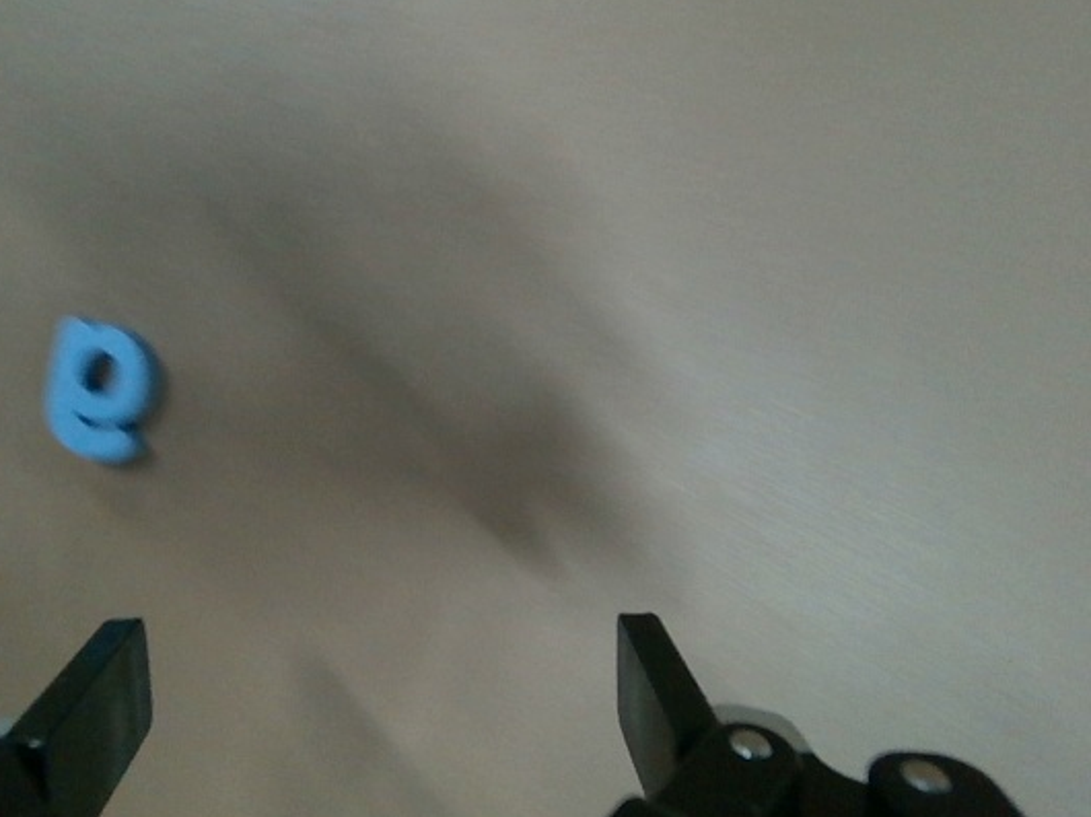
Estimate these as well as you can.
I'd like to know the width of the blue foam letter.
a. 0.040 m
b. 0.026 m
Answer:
b. 0.026 m
